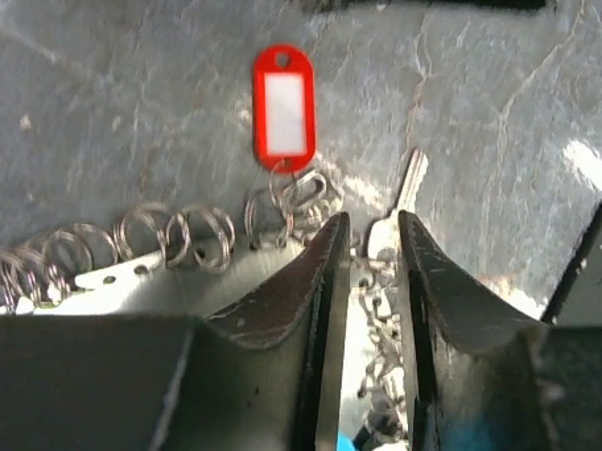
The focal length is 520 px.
Prompt: In the photo, is the silver key further right or further left than the red tag?
Response: right

Prompt: Would the robot find the red tag too wide for its fingers, which open to 5 cm?
Response: nope

Prompt: Which way does the silver key have to go in the picture to reach the red tag? Up or down?
Response: up

